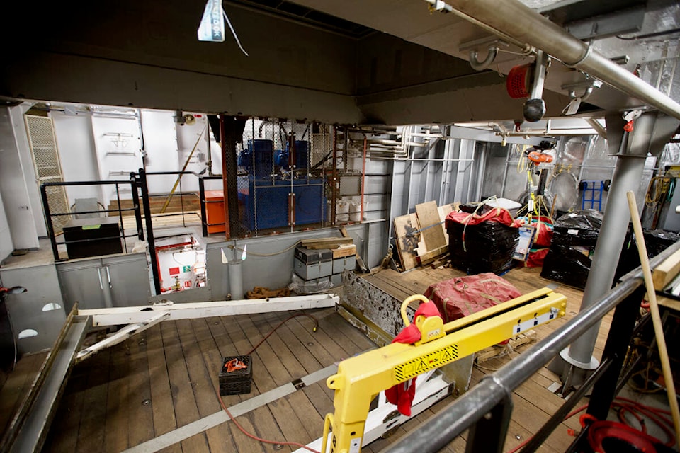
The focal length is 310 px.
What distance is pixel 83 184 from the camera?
11.5 ft

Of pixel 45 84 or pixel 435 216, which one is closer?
pixel 45 84

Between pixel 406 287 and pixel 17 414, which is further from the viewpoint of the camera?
pixel 406 287

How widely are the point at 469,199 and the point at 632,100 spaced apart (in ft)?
23.1

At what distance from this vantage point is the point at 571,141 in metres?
8.34

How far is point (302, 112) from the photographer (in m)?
5.18

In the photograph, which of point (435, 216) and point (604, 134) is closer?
point (604, 134)

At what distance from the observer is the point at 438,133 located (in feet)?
23.5

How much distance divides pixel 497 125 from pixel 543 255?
9.30 feet

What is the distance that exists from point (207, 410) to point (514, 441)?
278 centimetres

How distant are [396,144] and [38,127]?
590cm

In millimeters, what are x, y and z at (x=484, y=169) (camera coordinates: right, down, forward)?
(4432, -1753, 9531)

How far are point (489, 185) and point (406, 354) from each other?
377 inches

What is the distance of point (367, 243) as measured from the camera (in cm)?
665

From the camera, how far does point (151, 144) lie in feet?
25.0

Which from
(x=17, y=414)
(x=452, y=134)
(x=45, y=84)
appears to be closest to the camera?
(x=17, y=414)

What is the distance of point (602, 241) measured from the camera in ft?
9.50

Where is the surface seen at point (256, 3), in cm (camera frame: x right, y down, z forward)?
(-116, -313, 434)

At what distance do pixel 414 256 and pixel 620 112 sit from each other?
460 cm

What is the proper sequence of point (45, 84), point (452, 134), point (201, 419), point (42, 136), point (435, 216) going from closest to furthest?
point (201, 419), point (45, 84), point (42, 136), point (452, 134), point (435, 216)

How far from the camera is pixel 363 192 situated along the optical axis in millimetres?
6250

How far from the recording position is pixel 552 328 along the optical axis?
448 centimetres

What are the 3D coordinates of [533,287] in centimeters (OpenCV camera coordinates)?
(354, 112, 568)
